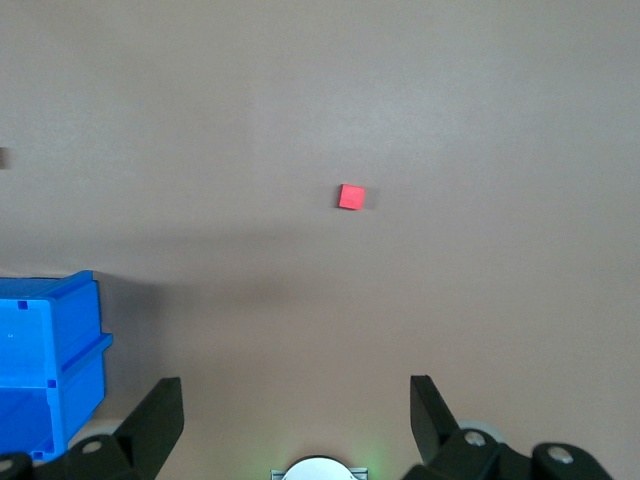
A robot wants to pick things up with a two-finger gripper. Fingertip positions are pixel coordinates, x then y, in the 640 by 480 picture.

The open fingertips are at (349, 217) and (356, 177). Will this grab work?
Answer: Yes

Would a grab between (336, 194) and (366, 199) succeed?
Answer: Yes

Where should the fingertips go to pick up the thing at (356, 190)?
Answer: [[334, 193], [368, 200]]

